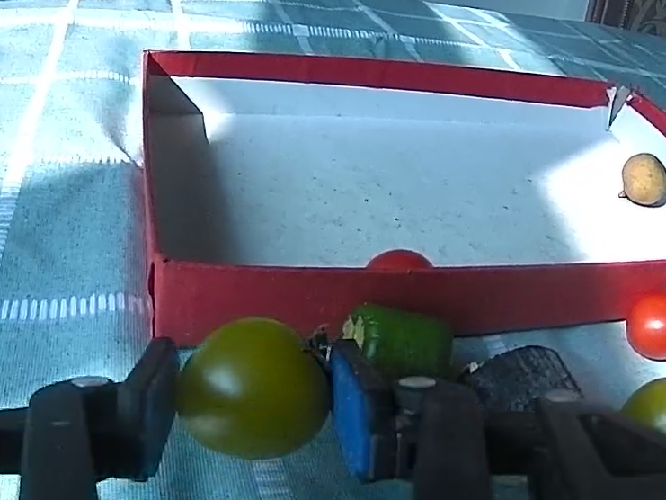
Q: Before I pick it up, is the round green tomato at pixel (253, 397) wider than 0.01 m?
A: Yes.
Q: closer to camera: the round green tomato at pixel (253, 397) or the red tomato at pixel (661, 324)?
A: The round green tomato.
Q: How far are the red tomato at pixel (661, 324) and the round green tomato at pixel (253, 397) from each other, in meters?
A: 0.176 m.
